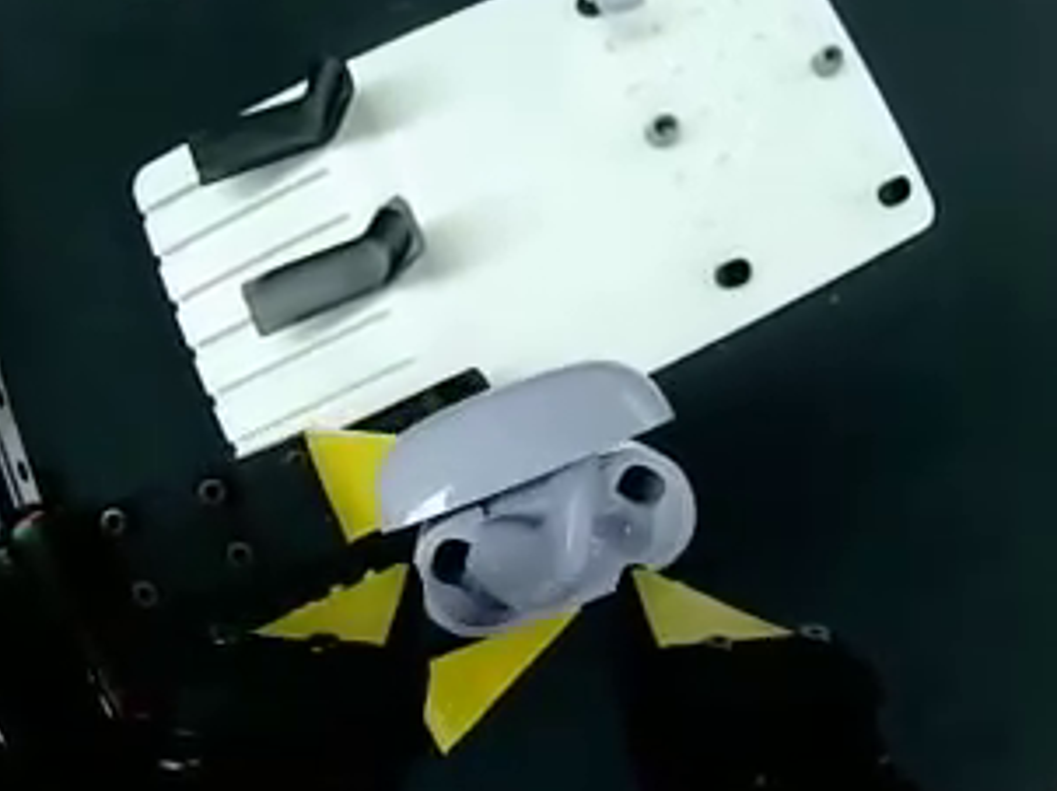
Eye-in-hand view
<question>Would you say the case at (526, 467) is wider than 2.6cm?</question>
<answer>Yes</answer>
<question>What's the depth to the case at (526, 467)?</question>
<answer>10cm</answer>
